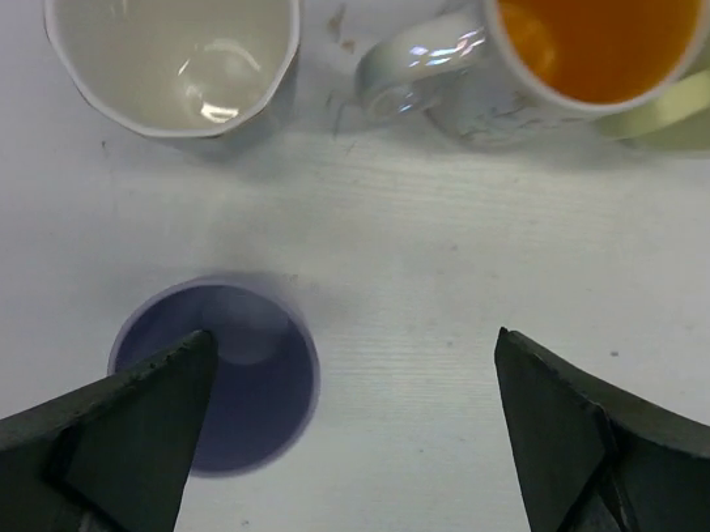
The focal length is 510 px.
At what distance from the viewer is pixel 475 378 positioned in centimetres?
31.3

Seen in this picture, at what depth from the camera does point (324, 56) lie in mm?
287

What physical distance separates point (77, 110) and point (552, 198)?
0.895ft

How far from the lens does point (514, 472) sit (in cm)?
32.2

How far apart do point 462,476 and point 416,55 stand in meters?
0.253

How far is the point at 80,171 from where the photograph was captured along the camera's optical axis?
282 millimetres

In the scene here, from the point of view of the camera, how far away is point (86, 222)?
0.935 ft

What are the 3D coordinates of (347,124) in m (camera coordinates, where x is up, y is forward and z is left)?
(0.080, 0.291, 0.004)

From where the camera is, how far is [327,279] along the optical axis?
0.299 meters

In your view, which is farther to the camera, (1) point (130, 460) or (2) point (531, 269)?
(2) point (531, 269)

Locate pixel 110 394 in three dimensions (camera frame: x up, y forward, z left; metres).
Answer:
(-0.024, 0.097, 0.046)

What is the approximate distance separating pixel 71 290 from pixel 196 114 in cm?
12.0

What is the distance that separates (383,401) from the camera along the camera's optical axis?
310 mm

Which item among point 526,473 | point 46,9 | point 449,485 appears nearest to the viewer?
point 526,473

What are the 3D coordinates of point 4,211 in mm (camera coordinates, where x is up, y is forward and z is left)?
(29, 281, 188)

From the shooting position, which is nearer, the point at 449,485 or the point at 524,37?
the point at 524,37

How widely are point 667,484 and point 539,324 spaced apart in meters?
0.254

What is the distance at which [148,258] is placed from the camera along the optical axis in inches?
11.40

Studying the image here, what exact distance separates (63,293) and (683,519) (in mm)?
303

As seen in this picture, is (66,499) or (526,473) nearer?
(66,499)

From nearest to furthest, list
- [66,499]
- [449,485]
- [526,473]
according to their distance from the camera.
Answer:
[66,499], [526,473], [449,485]

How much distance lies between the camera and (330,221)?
0.296 meters

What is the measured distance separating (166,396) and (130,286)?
0.192m
